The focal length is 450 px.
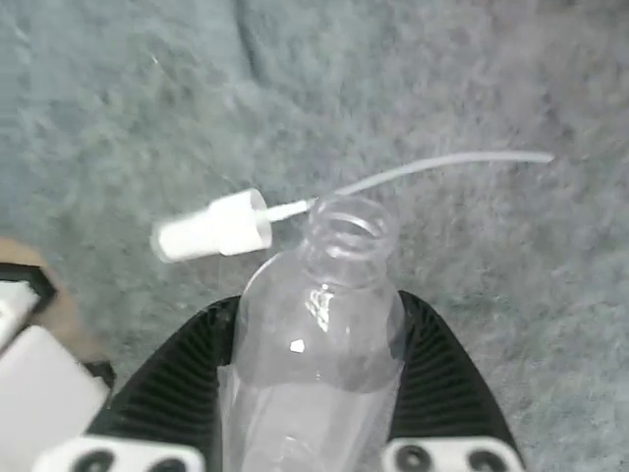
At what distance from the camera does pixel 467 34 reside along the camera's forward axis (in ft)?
0.519

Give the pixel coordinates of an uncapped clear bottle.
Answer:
(316,365)

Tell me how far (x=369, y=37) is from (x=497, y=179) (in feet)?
0.251

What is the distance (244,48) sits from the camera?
0.154 meters

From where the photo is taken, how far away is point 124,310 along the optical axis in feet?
0.634

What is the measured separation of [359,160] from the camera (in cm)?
17.3

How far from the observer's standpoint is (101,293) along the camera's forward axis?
18.8 centimetres

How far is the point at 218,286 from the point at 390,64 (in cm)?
11.2

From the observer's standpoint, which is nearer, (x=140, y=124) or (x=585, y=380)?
(x=140, y=124)

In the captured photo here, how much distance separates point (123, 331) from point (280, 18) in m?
0.144

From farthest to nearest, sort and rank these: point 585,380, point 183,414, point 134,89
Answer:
1. point 585,380
2. point 134,89
3. point 183,414

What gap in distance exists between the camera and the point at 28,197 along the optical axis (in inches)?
6.71

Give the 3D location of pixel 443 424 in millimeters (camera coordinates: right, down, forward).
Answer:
(25, 36, 85)

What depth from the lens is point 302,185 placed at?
0.175 meters

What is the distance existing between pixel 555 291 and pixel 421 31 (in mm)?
132

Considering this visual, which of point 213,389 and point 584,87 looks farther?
point 584,87

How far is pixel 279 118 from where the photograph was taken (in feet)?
0.539

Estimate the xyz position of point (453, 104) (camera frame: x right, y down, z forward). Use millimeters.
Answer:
(54, -48, 168)
